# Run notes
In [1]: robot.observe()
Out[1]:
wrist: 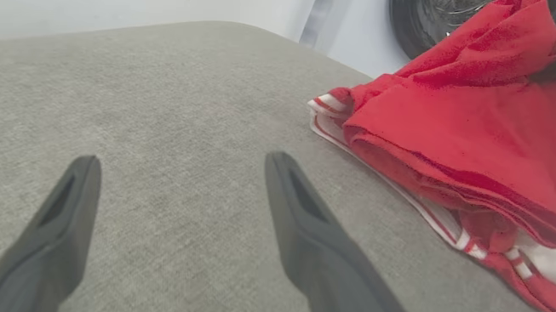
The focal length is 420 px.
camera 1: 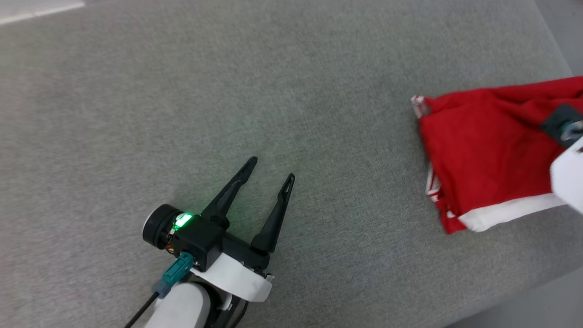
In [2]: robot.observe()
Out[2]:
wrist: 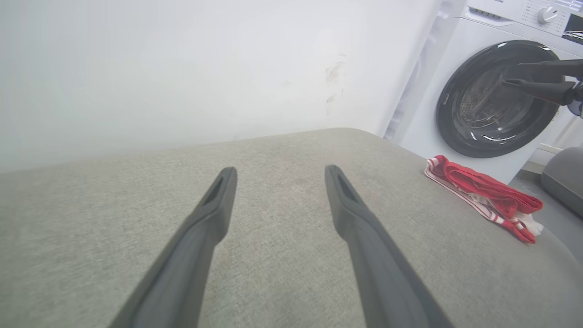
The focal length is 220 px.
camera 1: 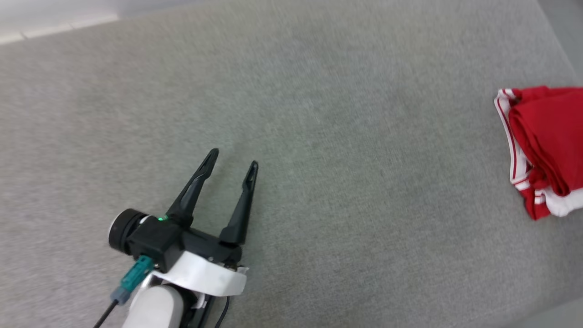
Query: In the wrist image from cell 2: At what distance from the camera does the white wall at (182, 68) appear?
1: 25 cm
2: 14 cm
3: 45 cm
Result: 3
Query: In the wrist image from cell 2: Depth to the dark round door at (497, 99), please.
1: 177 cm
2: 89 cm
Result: 2
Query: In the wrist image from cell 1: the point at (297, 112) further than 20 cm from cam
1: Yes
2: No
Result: 1
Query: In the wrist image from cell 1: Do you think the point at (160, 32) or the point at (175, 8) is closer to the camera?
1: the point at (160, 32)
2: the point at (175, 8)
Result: 1
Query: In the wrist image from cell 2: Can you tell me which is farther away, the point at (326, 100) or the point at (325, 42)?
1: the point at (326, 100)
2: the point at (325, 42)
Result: 1
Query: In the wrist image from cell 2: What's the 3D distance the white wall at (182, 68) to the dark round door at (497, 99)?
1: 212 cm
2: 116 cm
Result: 2
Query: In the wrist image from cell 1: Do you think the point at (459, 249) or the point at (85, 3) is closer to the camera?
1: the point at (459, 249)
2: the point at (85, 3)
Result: 1
